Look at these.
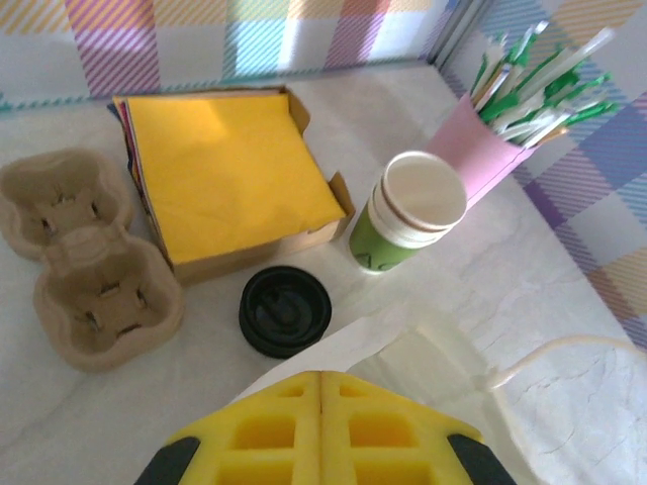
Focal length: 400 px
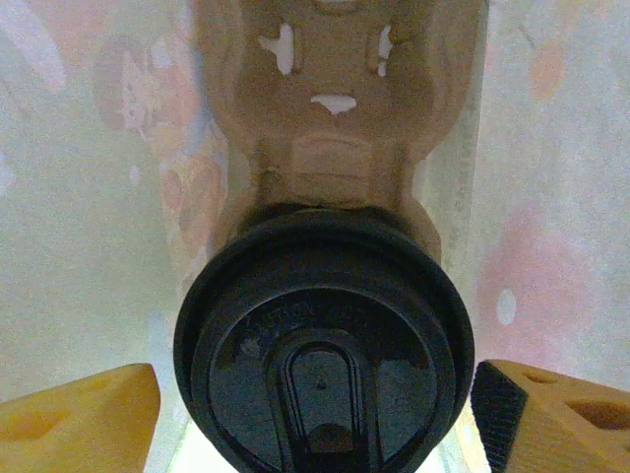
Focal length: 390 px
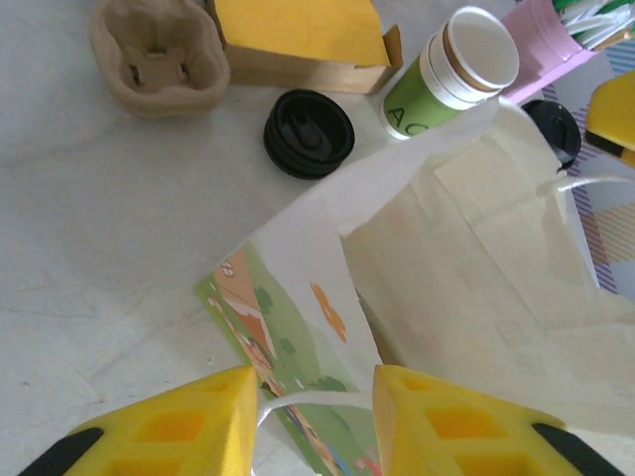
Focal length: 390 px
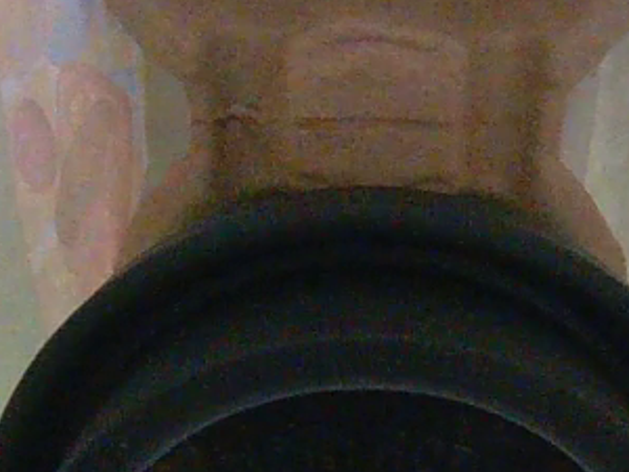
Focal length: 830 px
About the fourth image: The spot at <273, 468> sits 0.072 m from the camera.
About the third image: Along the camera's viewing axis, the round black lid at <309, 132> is 0.406 m out.
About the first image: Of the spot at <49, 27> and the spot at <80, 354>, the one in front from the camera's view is the spot at <80, 354>.
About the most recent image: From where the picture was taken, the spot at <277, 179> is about 0.114 m away.
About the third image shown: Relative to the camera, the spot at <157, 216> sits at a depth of 0.356 m.
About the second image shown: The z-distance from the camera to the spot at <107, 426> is 0.073 m.
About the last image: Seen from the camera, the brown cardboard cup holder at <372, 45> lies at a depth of 0.110 m.
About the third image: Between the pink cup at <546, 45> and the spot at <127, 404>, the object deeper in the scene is the pink cup at <546, 45>.
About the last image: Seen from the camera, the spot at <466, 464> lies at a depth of 0.071 m.
